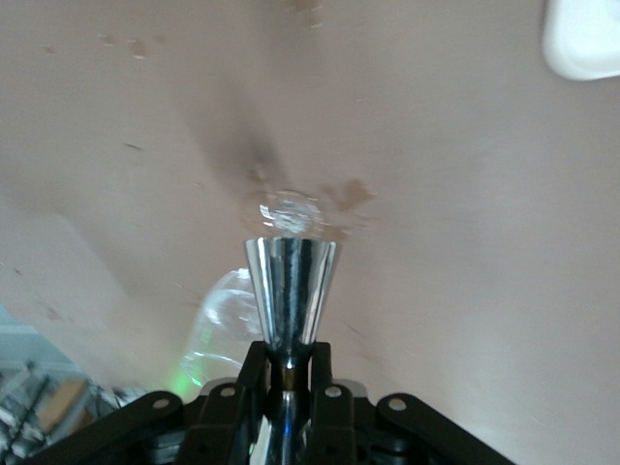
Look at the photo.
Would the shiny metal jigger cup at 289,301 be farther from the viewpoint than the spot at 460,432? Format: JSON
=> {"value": true}
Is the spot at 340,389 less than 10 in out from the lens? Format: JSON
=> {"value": true}
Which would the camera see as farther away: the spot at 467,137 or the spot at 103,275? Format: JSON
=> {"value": "spot at 103,275"}
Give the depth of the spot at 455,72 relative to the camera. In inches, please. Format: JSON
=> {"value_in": 11.2}
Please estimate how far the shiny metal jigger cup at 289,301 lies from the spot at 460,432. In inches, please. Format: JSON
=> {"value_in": 3.2}
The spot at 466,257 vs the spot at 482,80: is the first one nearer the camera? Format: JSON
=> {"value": false}
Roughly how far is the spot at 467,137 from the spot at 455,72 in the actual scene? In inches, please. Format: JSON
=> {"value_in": 2.2}
